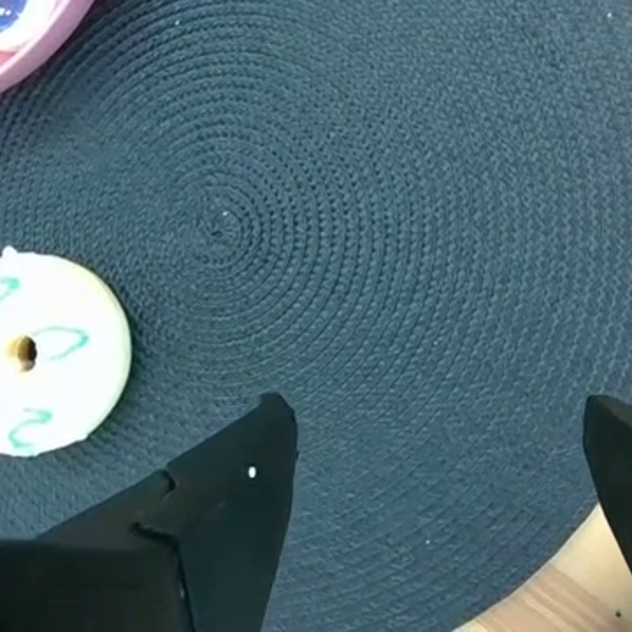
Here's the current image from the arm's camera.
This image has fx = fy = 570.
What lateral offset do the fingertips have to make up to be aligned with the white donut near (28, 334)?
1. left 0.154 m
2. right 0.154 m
1.

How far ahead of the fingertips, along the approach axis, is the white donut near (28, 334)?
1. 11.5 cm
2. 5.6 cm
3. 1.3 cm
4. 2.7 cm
1.

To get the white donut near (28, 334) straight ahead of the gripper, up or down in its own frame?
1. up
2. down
2.

